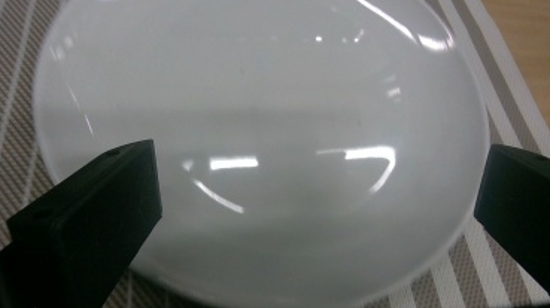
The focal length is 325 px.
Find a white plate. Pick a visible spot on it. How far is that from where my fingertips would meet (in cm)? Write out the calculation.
Where the fingertips would meet: at (315, 164), depth ≈ 11.4 cm
White plate: at (261, 114), depth ≈ 15.7 cm
Forward = object depth - fingertip depth = 15.7 - 11.4 = 4.3 cm
Right of the fingertips ≈ -2.2 cm
Down from the fingertips ≈ -2.2 cm
Straight-line distance = sqrt(forward^2 + right^2 + down^2) = sqrt(4.3^2 + (-2.2)^2 + (-2.2)^2) = 5.3 cm
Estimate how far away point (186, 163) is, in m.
0.139
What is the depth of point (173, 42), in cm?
16.5
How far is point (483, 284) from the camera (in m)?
0.143
